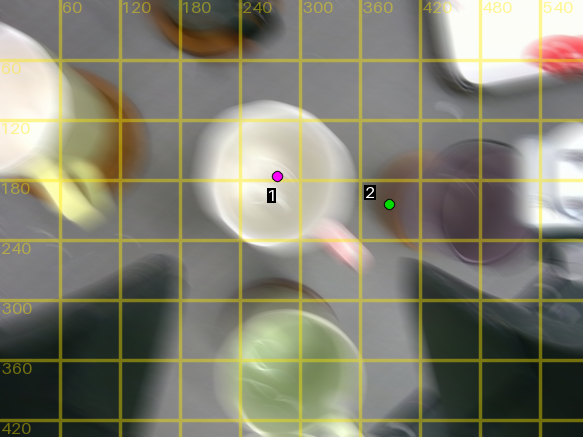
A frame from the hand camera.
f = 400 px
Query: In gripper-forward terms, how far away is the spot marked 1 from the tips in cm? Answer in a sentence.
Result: The approach-axis offset between the TCP and the spot marked 1 is 16.2 cm.
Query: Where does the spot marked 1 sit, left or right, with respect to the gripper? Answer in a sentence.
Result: To reach the spot marked 1, the hand has to go left.
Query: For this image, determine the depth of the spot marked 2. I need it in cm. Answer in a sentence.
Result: The spot marked 2 sits 35.1 cm from the camera.
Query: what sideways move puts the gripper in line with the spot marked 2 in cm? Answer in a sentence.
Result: The sideways correction needed to align the end effector with the spot marked 2 is 8.4 cm right.
